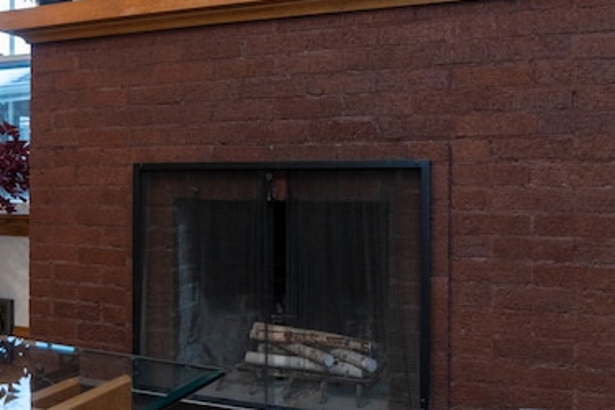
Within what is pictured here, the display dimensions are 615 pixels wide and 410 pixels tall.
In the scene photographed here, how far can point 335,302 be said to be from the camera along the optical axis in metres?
2.03

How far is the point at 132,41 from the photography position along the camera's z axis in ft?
7.29

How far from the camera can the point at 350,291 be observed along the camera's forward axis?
2012mm

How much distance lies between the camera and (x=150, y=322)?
2.23m

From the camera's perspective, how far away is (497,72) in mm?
1879

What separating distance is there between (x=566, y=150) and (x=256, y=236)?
0.96m

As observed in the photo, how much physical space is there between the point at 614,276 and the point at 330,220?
0.80 meters

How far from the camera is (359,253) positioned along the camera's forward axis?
2001 mm

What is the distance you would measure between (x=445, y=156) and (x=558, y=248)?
0.40 metres

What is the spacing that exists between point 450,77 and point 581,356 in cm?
87

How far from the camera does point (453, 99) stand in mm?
1910

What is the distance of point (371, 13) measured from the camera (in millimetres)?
1972

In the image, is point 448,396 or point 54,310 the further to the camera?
point 54,310

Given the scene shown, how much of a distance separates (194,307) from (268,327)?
0.29 meters

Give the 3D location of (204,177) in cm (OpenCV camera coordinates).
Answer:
(-36, -9, 216)

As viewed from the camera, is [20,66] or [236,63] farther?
[20,66]

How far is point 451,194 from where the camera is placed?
1.92 metres

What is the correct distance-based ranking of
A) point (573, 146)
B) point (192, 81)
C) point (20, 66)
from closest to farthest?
point (573, 146) < point (192, 81) < point (20, 66)

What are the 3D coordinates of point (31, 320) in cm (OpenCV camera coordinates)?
(-106, 45, 238)

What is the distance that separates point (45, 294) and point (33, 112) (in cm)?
70

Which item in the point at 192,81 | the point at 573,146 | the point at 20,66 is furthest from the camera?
the point at 20,66

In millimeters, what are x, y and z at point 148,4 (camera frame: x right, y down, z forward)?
(-542, -684, 2096)
